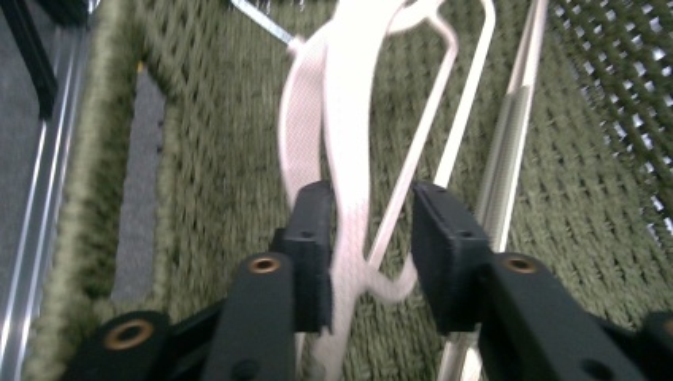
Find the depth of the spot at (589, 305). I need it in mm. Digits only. 181
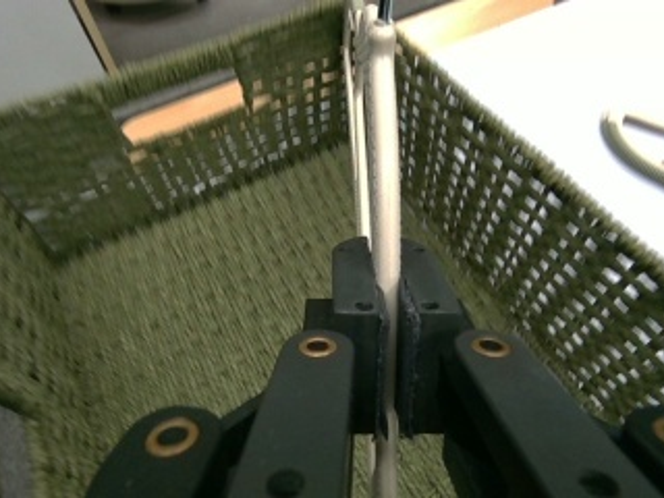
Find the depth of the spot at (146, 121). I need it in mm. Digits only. 420
